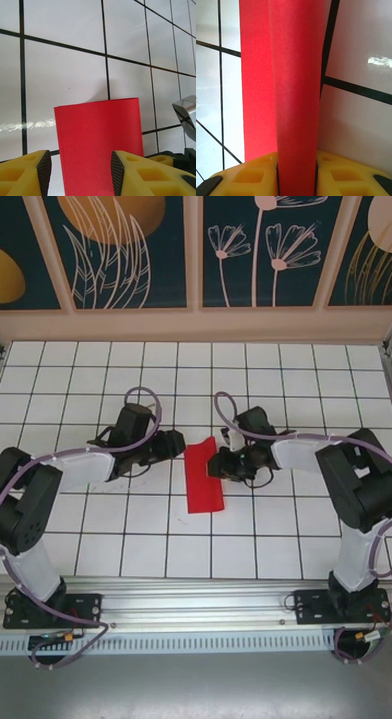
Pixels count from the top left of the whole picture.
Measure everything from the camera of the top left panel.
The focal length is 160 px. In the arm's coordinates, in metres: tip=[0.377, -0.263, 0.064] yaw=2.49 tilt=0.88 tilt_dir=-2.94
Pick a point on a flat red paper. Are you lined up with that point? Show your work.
Flat red paper: at (100, 135)
Going straight down, the gripper lands at: (41, 147)
Error right in the image: about 0.060 m
Error up in the image: about 0.009 m
Image right, in the arm's axes = (cos(yaw), sin(yaw)) = (cos(2.49), sin(2.49)) = (-0.795, 0.606)
Image up, in the arm's axes = (-sin(yaw), cos(yaw)) = (-0.606, -0.795)
Move = error right * image right + error up * image up = 0.060 * (-0.795, 0.606) + 0.009 * (-0.606, -0.795) = (-0.053, 0.029) m
Goal = tip + move = (0.377, -0.263) + (-0.053, 0.029) = (0.324, -0.234) m
Distance to move = sqrt((-0.053)^2 + 0.029^2) = 0.060 m
Lined up (within 0.02 m)? 0.060 >= 0.02, so no
